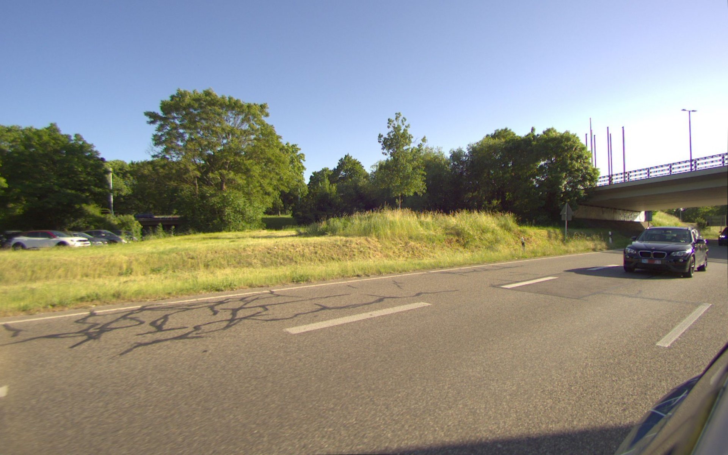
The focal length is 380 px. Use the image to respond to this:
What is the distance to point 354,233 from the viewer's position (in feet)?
64.4

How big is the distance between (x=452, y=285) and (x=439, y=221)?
62.0 feet

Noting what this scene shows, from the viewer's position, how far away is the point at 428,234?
21.2 m

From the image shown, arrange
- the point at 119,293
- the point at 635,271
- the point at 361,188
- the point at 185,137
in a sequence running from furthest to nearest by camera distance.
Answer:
the point at 361,188 > the point at 185,137 > the point at 635,271 > the point at 119,293

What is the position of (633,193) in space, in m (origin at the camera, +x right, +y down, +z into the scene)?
(32.21, -3.33, 44.21)

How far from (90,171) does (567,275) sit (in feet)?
154

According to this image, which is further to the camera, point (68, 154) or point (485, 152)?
point (485, 152)

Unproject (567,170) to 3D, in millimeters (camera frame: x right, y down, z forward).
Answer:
(23721, -5797, 42779)

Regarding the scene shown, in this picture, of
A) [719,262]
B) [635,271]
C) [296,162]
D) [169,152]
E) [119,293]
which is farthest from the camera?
[296,162]

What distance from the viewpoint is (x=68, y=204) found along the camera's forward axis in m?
39.8

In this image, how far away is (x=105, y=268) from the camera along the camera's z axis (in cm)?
1098

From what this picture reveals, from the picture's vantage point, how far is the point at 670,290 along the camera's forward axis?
28.7 ft

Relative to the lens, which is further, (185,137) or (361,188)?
(361,188)

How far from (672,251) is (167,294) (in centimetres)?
1401

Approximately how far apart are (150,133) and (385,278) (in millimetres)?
36512

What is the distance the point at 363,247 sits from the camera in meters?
17.4

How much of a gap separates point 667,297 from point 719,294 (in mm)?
1430

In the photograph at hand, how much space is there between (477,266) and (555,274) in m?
2.86

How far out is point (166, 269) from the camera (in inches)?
466

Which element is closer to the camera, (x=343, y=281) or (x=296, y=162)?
(x=343, y=281)

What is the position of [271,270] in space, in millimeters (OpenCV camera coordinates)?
(-2911, 1519, 12540)

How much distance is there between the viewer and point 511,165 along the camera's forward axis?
48921 millimetres

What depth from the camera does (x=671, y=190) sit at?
40877 millimetres
